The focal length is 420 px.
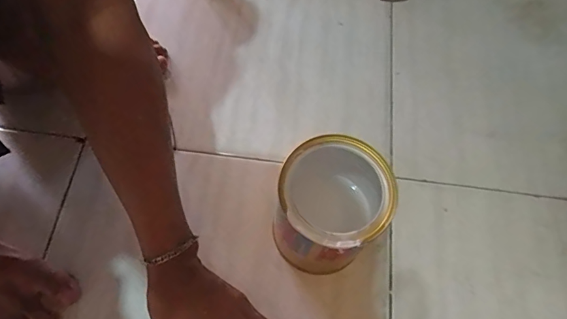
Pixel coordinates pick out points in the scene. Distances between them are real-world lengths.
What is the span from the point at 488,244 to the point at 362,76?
274mm

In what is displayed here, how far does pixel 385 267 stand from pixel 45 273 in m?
0.378

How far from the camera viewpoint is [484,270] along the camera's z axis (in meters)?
0.496

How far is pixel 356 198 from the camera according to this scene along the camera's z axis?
1.537 feet

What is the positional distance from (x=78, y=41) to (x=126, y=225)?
238 mm

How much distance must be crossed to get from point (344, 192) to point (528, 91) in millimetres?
341

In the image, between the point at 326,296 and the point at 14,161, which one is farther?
the point at 14,161

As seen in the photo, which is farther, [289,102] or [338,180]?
[289,102]

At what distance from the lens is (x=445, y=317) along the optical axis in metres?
0.475

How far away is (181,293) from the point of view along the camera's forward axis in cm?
37.9

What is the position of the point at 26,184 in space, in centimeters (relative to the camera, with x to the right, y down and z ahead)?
(-31.7, 3.1, 51.2)

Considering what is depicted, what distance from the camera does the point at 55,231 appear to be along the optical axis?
0.497 m

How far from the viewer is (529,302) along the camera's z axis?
48.5cm

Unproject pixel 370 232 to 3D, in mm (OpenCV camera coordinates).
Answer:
(77, 65, 370)

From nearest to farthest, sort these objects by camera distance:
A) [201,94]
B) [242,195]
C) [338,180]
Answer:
[338,180]
[242,195]
[201,94]

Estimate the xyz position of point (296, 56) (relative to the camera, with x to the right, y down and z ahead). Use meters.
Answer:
(0.020, -0.153, 0.619)

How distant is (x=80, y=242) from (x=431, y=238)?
0.422 meters

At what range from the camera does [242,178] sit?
0.527 meters

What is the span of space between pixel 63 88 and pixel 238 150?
0.233 meters

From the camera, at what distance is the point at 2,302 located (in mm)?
434

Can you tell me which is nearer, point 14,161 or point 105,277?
point 105,277

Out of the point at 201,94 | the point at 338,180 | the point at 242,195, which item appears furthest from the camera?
the point at 201,94

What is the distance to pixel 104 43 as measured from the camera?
335mm
